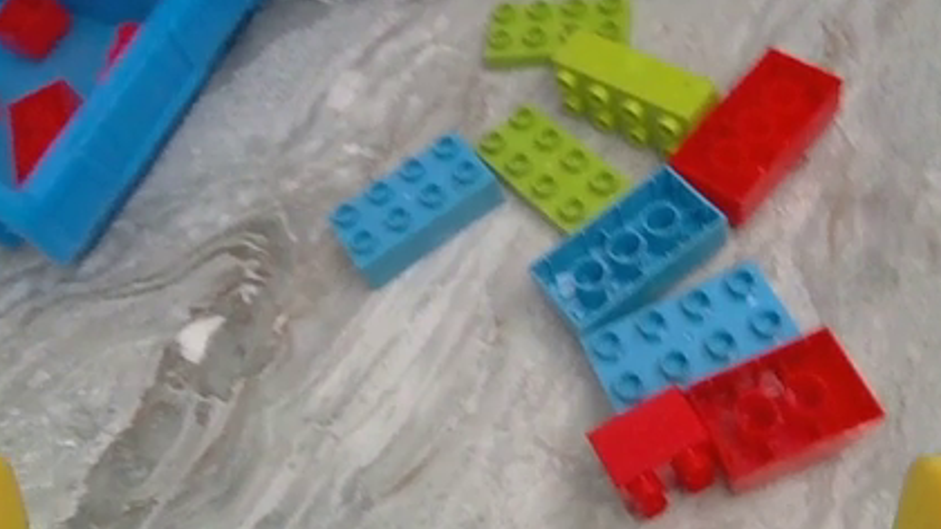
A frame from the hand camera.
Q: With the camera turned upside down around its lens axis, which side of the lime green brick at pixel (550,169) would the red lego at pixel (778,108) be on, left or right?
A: left
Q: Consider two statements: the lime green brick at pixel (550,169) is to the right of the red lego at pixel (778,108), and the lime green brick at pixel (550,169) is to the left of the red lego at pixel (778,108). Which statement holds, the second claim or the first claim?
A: the second claim
